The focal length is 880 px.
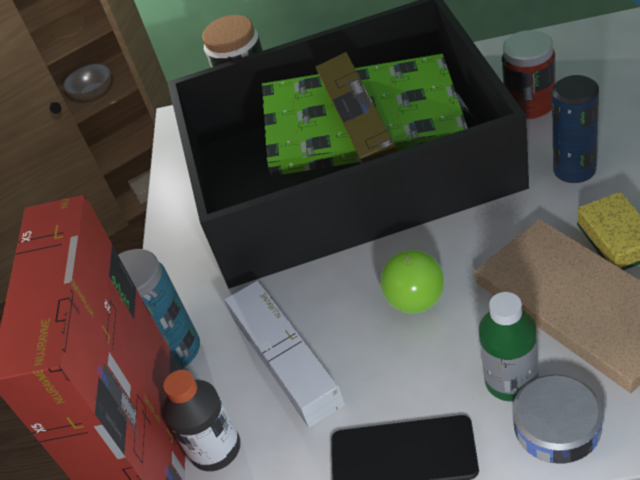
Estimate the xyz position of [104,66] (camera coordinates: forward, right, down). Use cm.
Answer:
(223.4, -54.6, -43.9)

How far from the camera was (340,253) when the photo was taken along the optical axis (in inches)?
43.51

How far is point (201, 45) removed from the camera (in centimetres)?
149.8

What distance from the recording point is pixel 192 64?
5.002 ft

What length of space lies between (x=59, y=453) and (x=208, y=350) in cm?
30.8

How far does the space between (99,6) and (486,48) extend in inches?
46.99

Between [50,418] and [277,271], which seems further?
[277,271]

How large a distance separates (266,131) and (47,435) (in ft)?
1.680

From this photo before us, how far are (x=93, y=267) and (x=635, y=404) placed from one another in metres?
0.546

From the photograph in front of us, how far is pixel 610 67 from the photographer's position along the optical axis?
1243 mm

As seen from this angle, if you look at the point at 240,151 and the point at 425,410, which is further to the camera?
the point at 240,151

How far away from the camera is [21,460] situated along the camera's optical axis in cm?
195.1

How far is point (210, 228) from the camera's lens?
1.027 metres

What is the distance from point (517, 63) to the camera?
3.737ft

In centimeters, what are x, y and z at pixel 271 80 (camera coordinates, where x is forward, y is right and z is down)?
(125.6, -6.9, -22.7)

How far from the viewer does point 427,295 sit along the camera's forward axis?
97.6 cm

